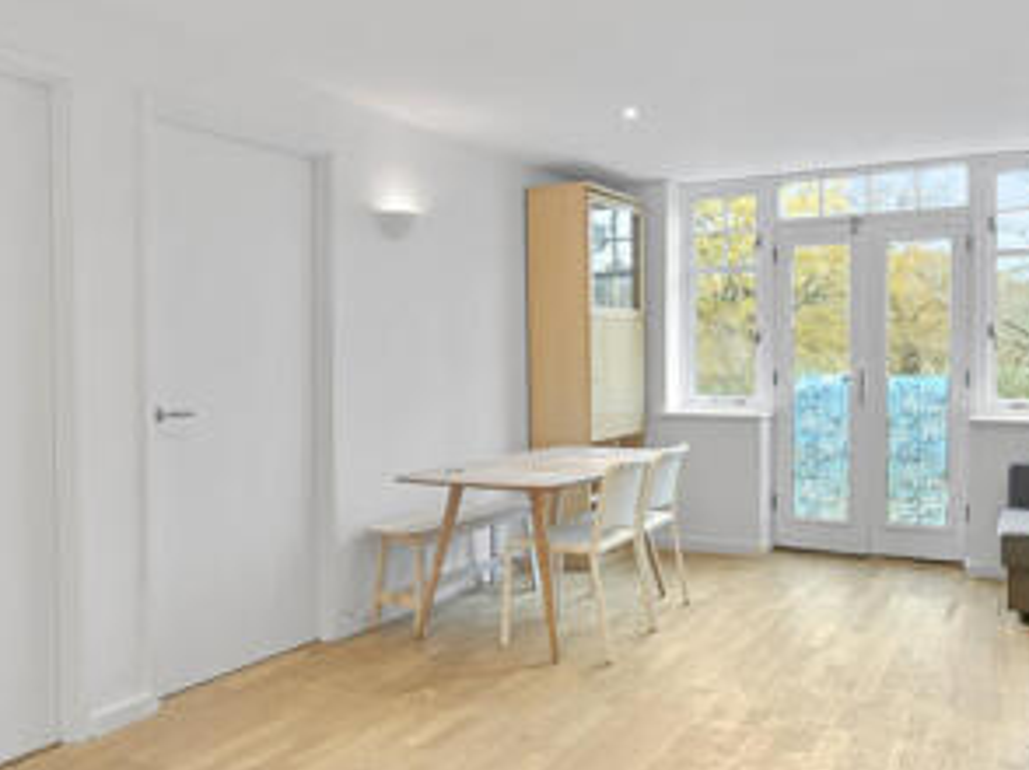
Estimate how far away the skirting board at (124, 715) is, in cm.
285.3
